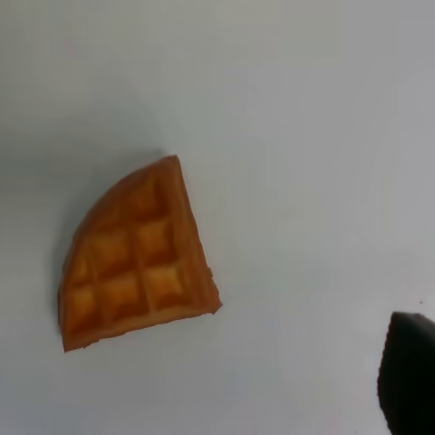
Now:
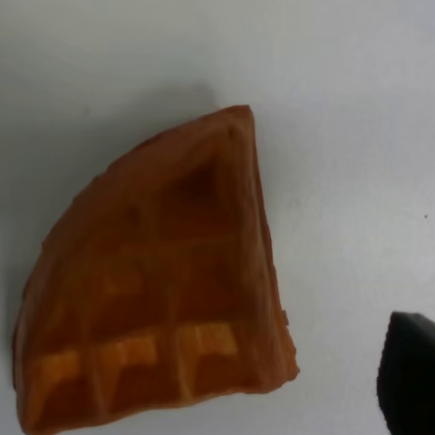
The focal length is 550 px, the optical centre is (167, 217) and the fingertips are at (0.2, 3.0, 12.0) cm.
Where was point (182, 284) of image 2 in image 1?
[145, 247]
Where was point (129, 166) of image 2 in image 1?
[114, 187]
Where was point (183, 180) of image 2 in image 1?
[141, 192]
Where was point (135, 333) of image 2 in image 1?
[122, 275]
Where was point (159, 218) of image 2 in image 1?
[129, 211]
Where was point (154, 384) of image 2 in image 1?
[135, 306]
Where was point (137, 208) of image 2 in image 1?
[117, 207]
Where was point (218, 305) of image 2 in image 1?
[166, 258]
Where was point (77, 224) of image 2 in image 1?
[89, 218]
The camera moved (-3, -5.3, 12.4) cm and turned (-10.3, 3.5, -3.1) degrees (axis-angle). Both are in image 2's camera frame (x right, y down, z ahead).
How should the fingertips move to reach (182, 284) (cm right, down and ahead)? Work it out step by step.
In image 1: (145, 247)
Lens distortion: small
Corrected for the turn = (145, 247) rotated by (10.3, -3.5, 3.1) degrees = (112, 145)
Parallax in y = 145 − 284 = -139 px
Pixels from centre = 145 − 217 = -72 px
Depth = (focal length × move down − pixels from centre × move ahead) ÷ parallax = (550 × (-5.3) − (-72) × 12.4) ÷ (-139) = (-2915 − (-892.8)) ÷ (-139) = -2022.2 ÷ (-139) = 14.5 cm
Right of the camera = (x − centre x) × depth ÷ focal length = (182 − 167) × 14.5 ÷ 550 = 0.4 cm
Down from the camera = (y − centre y) × depth ÷ focal length = (284 − 217) × 14.5 ÷ 550 = 1.8 cm
From the fingertips = (right, down, depth) − fingertips = (0.4, 1.8, 14.5) − (0.2, 3.0, 12.0) = (0.2, -1.2, 2.5) cm
Between the fingers? no
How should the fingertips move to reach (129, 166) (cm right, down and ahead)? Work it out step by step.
In image 1: (114, 187)
Lens distortion: small
Corrected for the turn = (114, 187) rotated by (10.3, -3.5, 3.1) degrees = (82, 81)
Parallax in y = 81 − 166 = -85 px
Pixels from centre = 81 − 217 = -136 px
Depth = (focal length × move down − pixels from centre × move ahead) ÷ parallax = (550 × (-5.3) − (-136) × 12.4) ÷ (-85) = (-2915 − (-1686.4)) ÷ (-85) = -1228.6 ÷ (-85) = 14.5 cm
Right of the camera = (x − centre x) × depth ÷ focal length = (129 − 167) × 14.5 ÷ 550 = -1.0 cm
Down from the camera = (y − centre y) × depth ÷ focal length = (166 − 217) × 14.5 ÷ 550 = -1.3 cm
From the fingertips = (right, down, depth) − fingertips = (-1.0, -1.3, 14.5) − (0.2, 3.0, 12.0) = (-1.2, -4.3, 2.5) cm
Between the fingers? no
